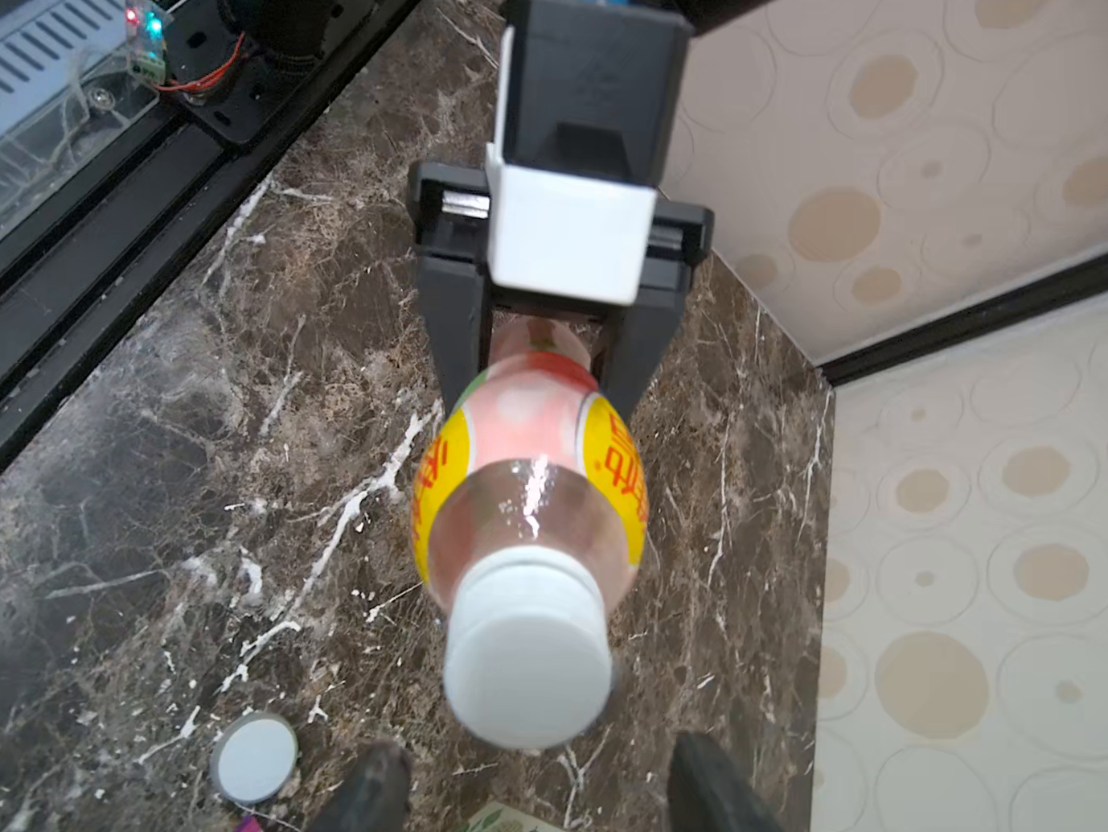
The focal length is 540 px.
**Question:** is the white cap at 531,662 over 4cm wide
Return JSON.
**Answer:** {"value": false}

